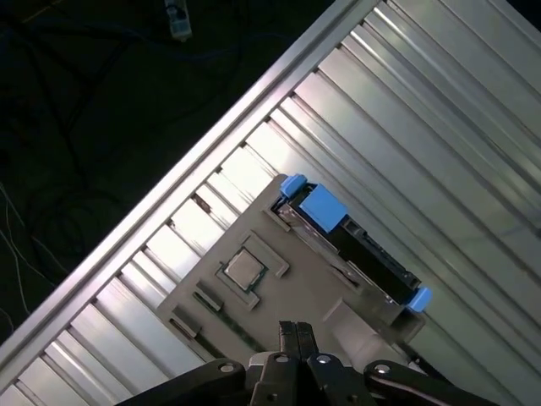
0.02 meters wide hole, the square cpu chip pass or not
no

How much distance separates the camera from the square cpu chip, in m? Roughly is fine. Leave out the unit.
0.35

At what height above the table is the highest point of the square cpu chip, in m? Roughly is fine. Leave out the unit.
0.02

